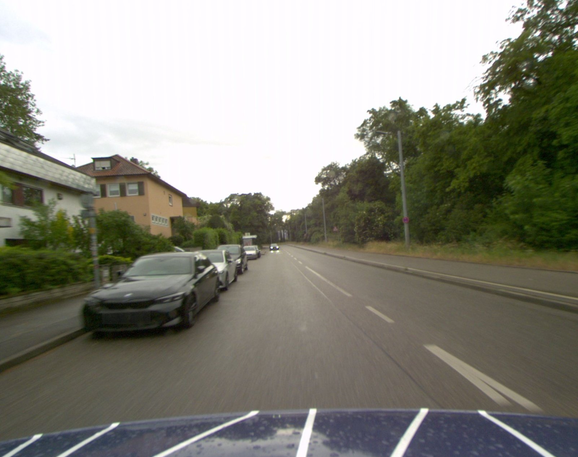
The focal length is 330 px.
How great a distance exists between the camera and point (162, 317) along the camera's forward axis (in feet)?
18.9

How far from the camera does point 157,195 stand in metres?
35.3

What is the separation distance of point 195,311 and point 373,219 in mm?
31051

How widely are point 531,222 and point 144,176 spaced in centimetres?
3143

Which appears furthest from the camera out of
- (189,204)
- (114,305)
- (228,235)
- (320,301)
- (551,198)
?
(189,204)

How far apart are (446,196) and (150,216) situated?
86.8 feet

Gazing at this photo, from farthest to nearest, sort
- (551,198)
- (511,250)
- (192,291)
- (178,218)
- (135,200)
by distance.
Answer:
1. (178,218)
2. (135,200)
3. (511,250)
4. (551,198)
5. (192,291)

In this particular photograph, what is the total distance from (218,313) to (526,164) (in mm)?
17099

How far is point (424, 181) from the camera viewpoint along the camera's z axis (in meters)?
27.6

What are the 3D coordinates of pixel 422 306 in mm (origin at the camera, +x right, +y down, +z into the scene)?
(3173, 1845, 7431)

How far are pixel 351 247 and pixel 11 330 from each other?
33.6 m

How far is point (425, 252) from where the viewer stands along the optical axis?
1938 centimetres

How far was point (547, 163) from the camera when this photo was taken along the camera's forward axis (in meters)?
16.6

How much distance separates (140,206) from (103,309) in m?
29.6

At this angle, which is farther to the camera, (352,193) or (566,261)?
(352,193)

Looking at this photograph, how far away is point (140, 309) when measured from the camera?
5734 millimetres

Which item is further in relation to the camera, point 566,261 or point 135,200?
point 135,200

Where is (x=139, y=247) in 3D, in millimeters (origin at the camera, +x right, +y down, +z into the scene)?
(-7780, 1039, 18078)

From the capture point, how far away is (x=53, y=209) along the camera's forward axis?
772 inches

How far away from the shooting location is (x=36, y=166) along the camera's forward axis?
1763 centimetres

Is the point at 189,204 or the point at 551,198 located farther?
the point at 189,204

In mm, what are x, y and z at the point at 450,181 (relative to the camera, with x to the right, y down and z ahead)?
(11045, -3113, 21636)

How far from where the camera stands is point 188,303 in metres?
6.51
